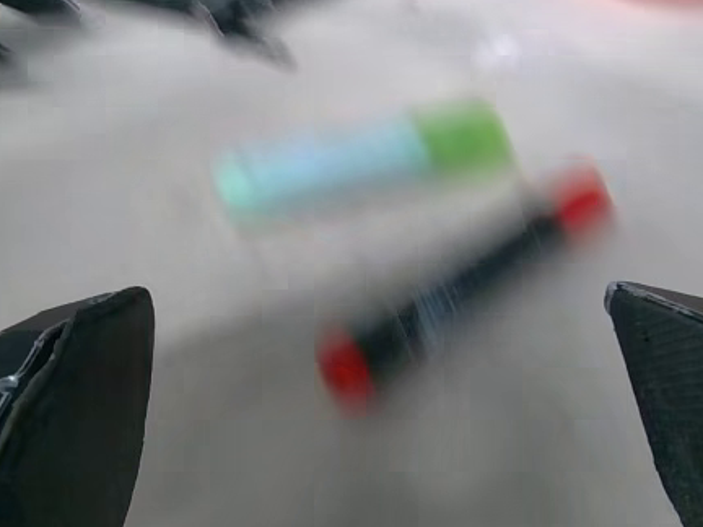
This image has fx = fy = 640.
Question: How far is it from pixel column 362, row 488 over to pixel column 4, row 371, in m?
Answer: Around 0.094 m

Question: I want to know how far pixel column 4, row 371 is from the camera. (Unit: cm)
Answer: Around 6.5 cm

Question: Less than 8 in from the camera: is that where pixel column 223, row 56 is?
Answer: Nope

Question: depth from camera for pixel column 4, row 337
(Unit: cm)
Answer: Around 7.0 cm

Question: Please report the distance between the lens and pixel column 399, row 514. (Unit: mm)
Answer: Around 138 mm

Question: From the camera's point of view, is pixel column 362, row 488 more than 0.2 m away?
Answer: Nope

